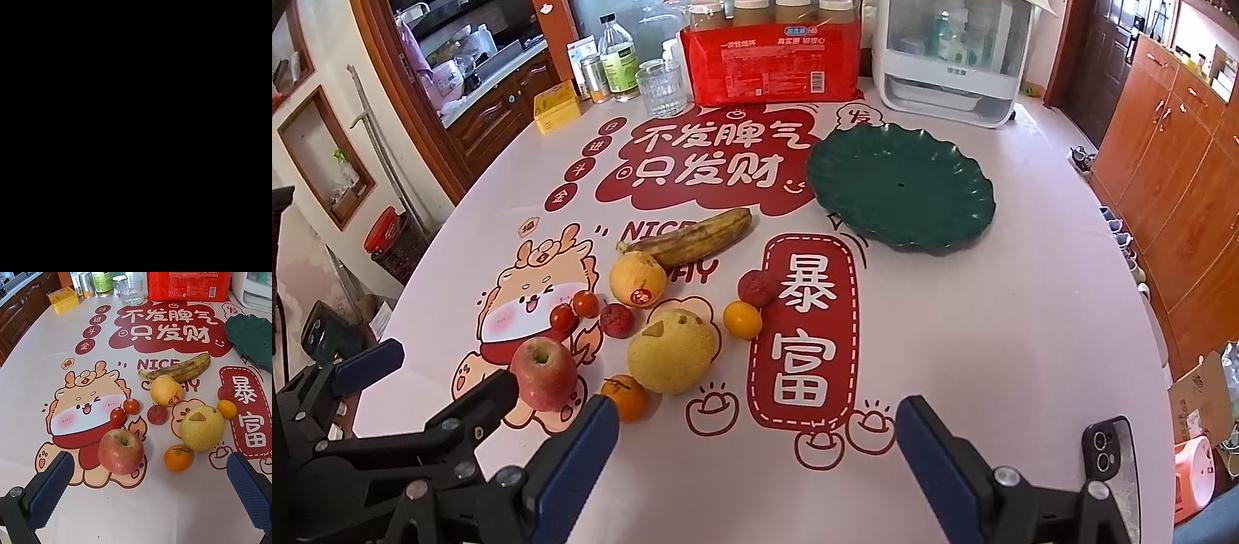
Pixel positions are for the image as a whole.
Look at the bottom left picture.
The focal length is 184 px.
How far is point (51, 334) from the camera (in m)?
0.507
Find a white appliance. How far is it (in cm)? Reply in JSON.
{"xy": [267, 272], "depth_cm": 40.3}
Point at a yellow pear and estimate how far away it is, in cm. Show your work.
Pixel: (202, 428)
Endpoints: (186, 446), (218, 410)
Apparent size = √((218 − 186)² + (446 − 410)²) = 48 px
Real size ≈ 7.0 cm
Depth = focal length × real size / apparent size = 184 × 7.0 / 48 = 26.8 cm
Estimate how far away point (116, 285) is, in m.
0.588
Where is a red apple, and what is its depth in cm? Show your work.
Pixel: (121, 452)
Endpoints: (101, 439), (139, 463)
Apparent size = √((139 − 101)² + (463 − 439)²) = 45 px
Real size ≈ 6.3 cm
Depth = focal length × real size / apparent size = 184 × 6.3 / 45 = 25.8 cm
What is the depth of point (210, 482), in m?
0.252
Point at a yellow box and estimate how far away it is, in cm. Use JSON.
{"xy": [63, 300], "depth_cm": 55.8}
